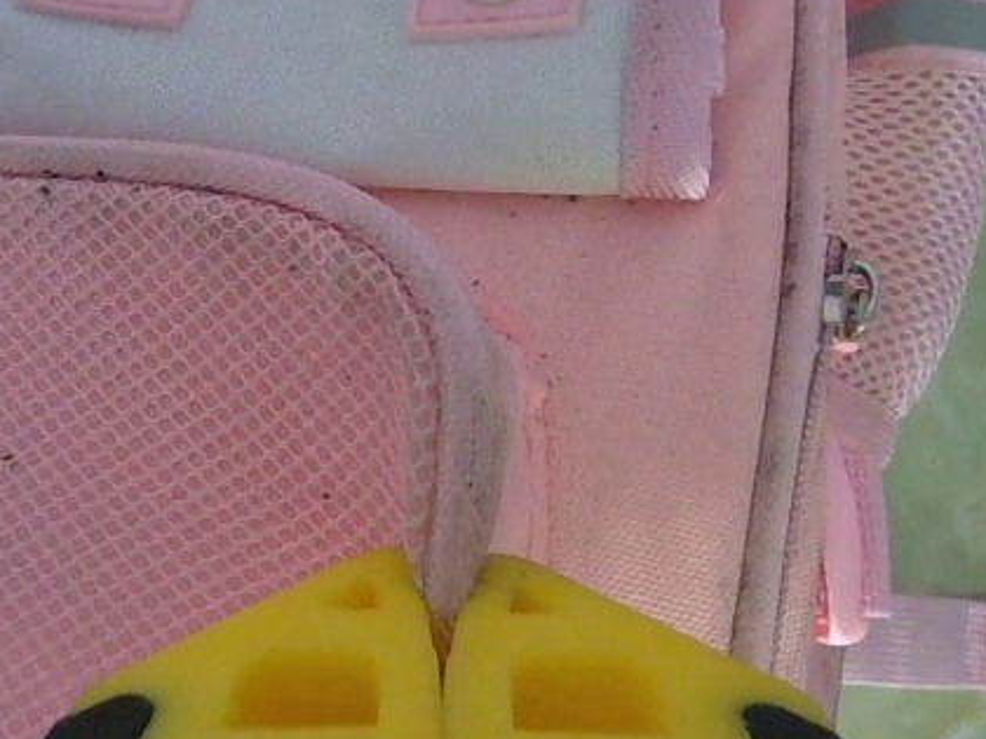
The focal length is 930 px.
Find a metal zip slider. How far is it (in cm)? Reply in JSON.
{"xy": [851, 287], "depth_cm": 13.8}
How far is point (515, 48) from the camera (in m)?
0.130
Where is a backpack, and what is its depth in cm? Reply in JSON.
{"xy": [423, 127], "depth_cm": 12.8}
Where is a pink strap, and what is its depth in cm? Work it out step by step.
Pixel: (935, 643)
Edge pixels: (931, 687), (935, 598)
Span in the image = √((935 − 931)² + (687 − 598)²) = 89 px
Actual span ≈ 2.6 cm
Depth = focal length × actual span ÷ span in the image = 930 × 2.6 ÷ 89 = 27.2 cm
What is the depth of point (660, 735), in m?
0.061
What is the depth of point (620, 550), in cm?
12.0
